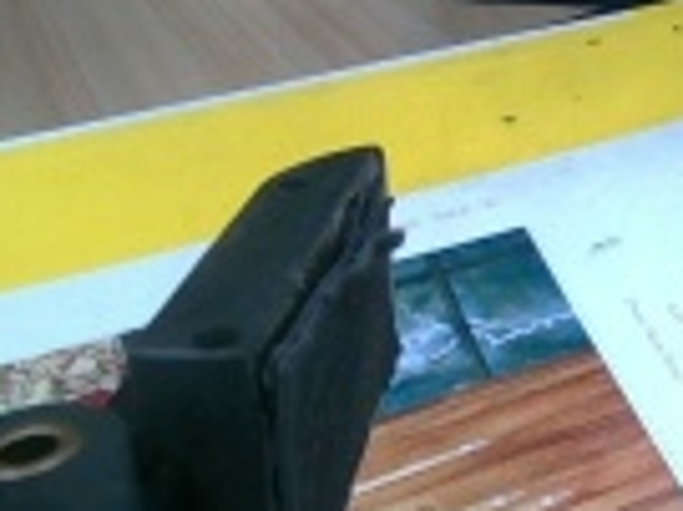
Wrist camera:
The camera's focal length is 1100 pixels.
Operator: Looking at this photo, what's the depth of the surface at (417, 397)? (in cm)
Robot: 17.6 centimetres
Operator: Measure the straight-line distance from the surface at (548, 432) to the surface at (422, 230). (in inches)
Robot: 1.9 inches
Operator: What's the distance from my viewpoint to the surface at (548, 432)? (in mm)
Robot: 168 millimetres
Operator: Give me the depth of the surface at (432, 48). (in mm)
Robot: 323 millimetres
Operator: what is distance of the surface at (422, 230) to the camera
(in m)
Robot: 0.199 metres
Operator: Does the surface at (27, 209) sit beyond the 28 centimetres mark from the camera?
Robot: no
